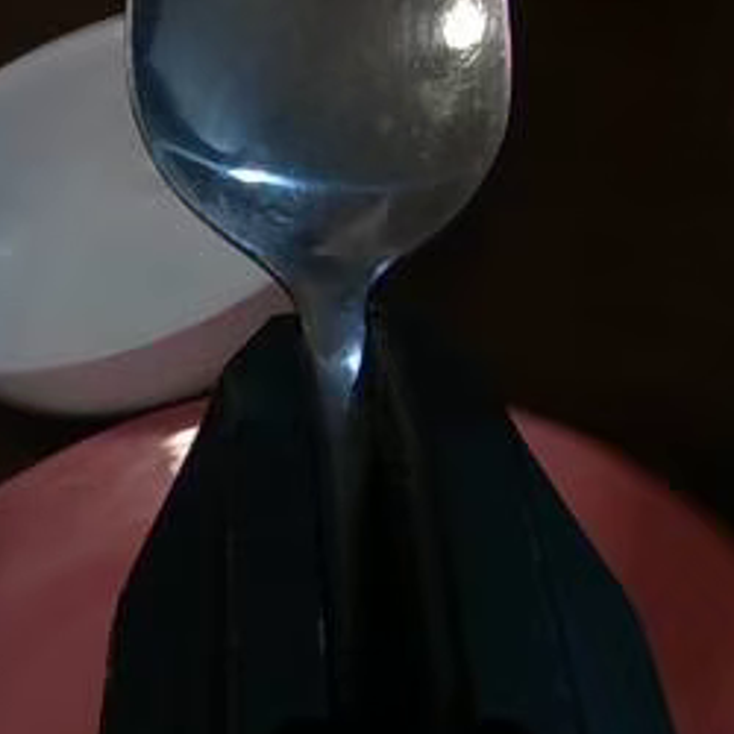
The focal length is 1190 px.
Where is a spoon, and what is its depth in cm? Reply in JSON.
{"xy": [321, 48], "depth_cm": 12.1}
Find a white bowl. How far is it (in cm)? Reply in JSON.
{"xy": [19, 253], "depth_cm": 34.3}
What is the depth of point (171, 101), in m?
0.12
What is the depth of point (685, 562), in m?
0.19
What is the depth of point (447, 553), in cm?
7.3
